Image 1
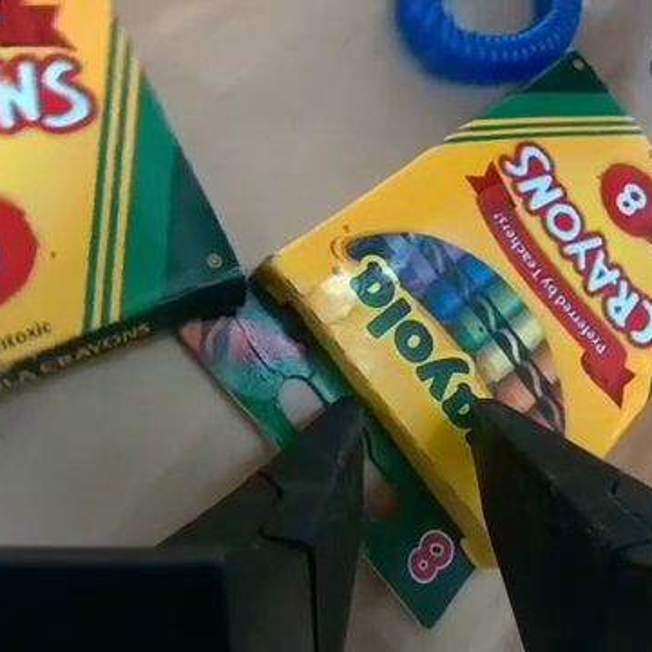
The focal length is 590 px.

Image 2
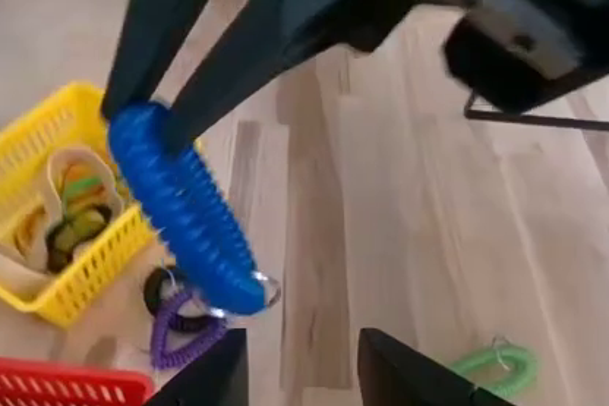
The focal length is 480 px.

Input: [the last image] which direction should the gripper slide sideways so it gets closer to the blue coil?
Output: left
